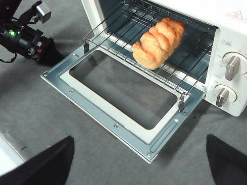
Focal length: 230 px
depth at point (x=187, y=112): 38.7cm.
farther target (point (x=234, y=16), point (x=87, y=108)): Point (x=87, y=108).
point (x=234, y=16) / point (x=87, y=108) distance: 28.1cm.
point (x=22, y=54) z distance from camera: 50.2cm.
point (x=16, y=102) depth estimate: 51.9cm.
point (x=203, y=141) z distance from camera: 39.8cm.
